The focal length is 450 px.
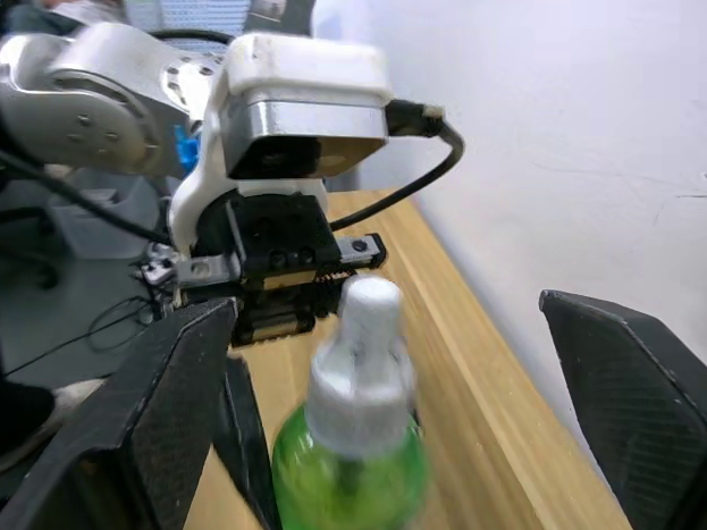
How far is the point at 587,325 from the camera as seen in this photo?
0.086 m

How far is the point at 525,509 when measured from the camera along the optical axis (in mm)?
278

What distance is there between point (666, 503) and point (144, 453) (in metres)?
0.075

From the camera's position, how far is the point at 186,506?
0.073 metres

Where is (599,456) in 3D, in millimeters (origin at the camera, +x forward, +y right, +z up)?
(81, 45, -35)

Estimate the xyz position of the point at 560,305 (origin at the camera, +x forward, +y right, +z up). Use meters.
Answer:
(0.100, 0.047, -0.009)

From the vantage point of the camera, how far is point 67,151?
0.718ft

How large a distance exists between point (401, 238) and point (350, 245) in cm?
34.5

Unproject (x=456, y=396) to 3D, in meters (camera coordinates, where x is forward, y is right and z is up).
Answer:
(0.343, 0.080, -0.102)

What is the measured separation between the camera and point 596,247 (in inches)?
12.72

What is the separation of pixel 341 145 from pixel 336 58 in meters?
0.022

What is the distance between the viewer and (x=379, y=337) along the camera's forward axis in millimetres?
108

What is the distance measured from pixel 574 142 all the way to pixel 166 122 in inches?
11.10

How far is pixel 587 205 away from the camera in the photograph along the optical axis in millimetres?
325

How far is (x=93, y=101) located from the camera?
0.197 m

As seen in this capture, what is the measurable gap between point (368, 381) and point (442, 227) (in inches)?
17.38

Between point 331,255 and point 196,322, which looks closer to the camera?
point 196,322

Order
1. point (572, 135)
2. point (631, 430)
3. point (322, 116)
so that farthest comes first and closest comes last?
point (572, 135) > point (322, 116) > point (631, 430)

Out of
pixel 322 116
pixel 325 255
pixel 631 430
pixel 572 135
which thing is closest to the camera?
pixel 631 430

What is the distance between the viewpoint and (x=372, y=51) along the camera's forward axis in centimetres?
12.0

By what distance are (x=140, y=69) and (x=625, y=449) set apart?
228 mm

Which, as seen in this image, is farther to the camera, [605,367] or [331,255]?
[331,255]

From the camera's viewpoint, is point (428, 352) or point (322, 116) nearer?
point (322, 116)
